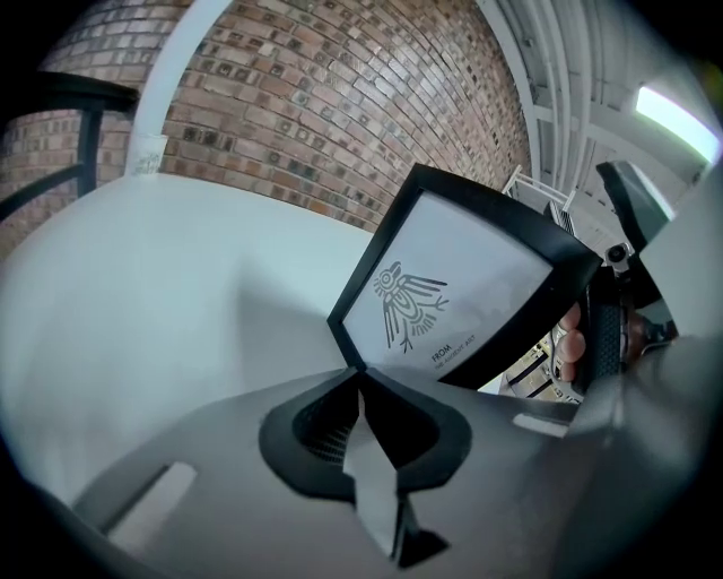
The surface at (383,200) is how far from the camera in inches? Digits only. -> 33.6
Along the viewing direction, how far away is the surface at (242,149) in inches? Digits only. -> 16.9
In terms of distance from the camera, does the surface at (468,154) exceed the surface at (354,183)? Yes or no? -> Yes
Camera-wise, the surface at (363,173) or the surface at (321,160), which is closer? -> surface at (321,160)
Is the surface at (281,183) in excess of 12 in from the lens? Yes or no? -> Yes
